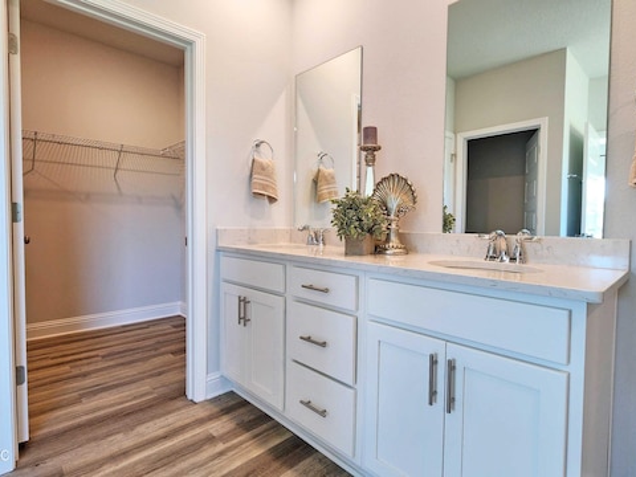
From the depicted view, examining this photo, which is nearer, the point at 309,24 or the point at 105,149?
the point at 309,24

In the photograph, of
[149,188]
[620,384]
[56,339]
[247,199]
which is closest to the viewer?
[620,384]

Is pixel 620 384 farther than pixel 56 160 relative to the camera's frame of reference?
No

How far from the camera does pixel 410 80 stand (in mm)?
1842

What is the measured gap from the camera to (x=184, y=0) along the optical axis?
205 centimetres

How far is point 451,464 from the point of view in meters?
1.11

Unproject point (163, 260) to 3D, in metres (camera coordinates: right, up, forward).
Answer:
(-1.59, -0.23, 3.86)

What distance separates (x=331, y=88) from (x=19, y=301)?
76.3 inches

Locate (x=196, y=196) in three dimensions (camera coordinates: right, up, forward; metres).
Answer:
(-0.69, 0.24, 2.12)

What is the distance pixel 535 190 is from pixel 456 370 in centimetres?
86

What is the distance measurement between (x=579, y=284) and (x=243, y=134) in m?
1.97

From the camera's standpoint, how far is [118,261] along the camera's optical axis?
358cm

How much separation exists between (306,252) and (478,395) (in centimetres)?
105

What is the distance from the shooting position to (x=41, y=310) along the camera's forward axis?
10.6ft

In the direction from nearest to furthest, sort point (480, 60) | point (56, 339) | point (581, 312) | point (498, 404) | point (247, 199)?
point (581, 312) → point (498, 404) → point (480, 60) → point (247, 199) → point (56, 339)

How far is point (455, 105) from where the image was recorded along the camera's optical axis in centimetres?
169

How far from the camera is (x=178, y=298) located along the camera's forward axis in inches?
156

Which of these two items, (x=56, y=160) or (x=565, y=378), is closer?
(x=565, y=378)

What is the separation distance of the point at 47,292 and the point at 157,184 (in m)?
1.34

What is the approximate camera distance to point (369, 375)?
4.43 ft

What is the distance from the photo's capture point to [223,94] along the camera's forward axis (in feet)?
7.24

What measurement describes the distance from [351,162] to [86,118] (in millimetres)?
2645

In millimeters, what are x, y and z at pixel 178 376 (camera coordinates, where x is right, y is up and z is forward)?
(-915, -912, 2443)
